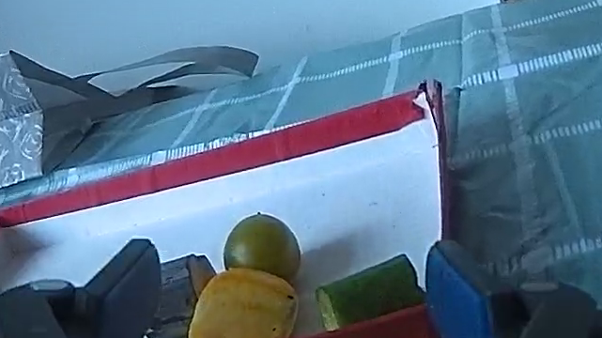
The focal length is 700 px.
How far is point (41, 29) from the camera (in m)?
0.898
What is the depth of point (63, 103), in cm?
63.9
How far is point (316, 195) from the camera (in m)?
0.385
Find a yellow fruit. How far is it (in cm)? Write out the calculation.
Location: (247, 309)
Edge pixels: (193, 316), (296, 299)
Apparent span = sqrt((296 - 193)^2 + (316 - 299)^2) = 104 px
Real span ≈ 4.2 cm
Depth = focal length * real span / apparent span = 700 * 4.2 / 104 = 28.3 cm
